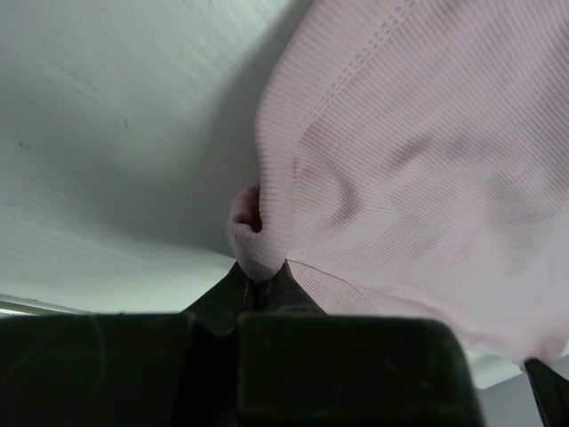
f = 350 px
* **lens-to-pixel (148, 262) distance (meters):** 0.136
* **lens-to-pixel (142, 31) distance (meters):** 0.076
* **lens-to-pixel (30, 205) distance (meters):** 0.103
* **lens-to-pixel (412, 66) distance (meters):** 0.101
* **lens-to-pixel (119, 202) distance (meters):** 0.110
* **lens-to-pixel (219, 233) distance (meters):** 0.133
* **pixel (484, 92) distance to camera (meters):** 0.113
